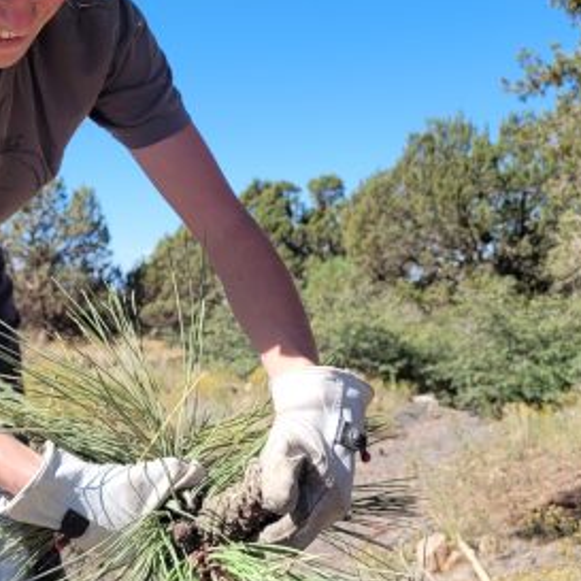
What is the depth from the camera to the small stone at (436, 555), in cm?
307.7
